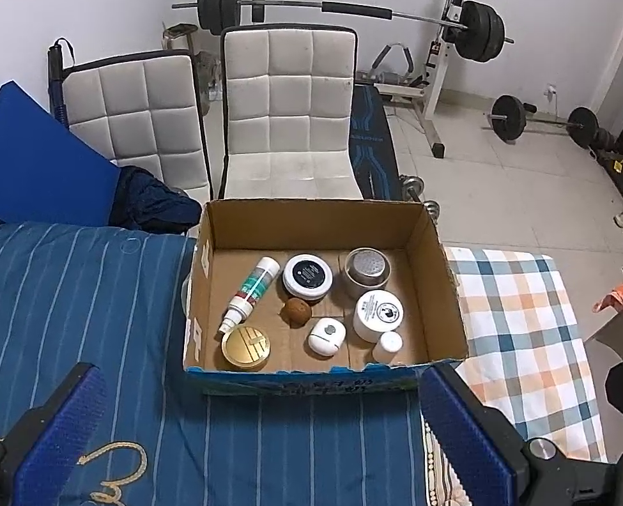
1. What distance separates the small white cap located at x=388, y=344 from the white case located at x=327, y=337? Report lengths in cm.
~8.4 centimetres
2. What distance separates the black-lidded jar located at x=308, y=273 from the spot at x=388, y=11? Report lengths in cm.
~157.6 centimetres
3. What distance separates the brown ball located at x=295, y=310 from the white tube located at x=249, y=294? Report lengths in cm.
~6.9 centimetres
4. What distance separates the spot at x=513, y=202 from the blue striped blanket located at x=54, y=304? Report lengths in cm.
~204.2 centimetres
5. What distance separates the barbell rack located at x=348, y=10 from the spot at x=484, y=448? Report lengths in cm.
~191.3 centimetres
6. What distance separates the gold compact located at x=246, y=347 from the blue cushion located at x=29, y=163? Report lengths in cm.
~62.1 centimetres
